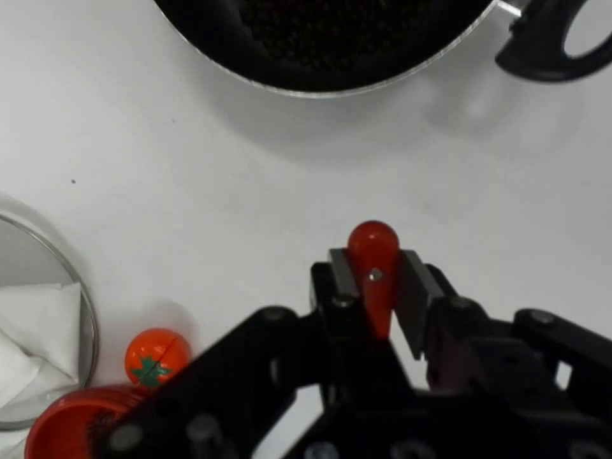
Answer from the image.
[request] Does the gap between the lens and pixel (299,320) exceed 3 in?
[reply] Yes
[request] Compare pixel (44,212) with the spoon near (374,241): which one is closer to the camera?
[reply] The spoon near (374,241)
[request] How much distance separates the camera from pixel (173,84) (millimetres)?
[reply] About 396 mm
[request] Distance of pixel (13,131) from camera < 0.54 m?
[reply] Yes
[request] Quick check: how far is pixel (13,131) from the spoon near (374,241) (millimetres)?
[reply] About 399 mm
